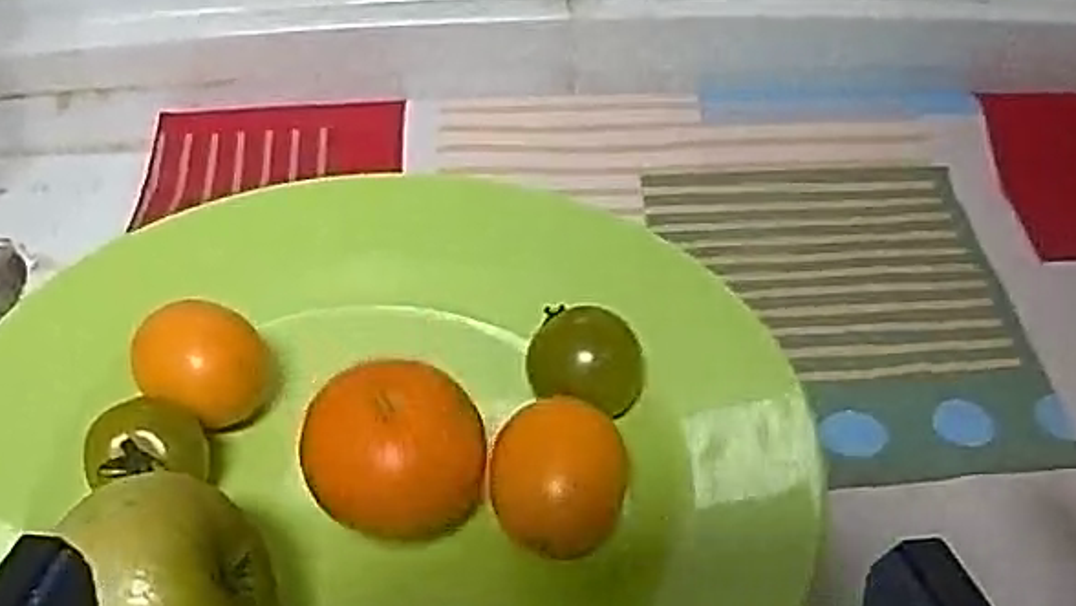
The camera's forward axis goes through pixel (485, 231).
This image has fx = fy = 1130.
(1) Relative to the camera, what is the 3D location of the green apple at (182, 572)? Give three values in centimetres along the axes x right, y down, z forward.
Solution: [-5.4, 5.9, 19.4]
